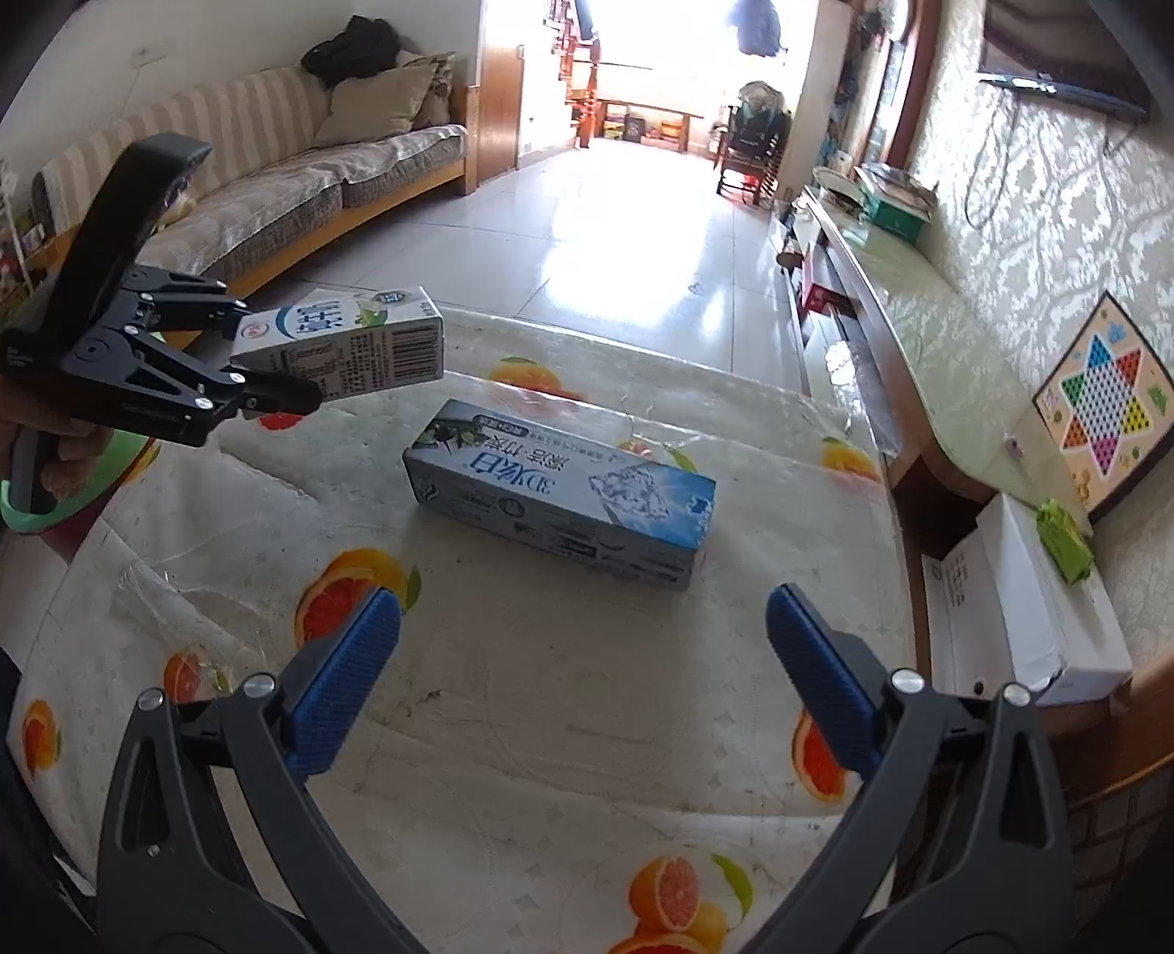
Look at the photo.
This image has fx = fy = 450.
Does the toothpaste box near (556, 492) fit in 12 cm of space side to side? Yes.
Depth of the toothpaste box near (556, 492) from the viewer? Approx. 19.8 cm.
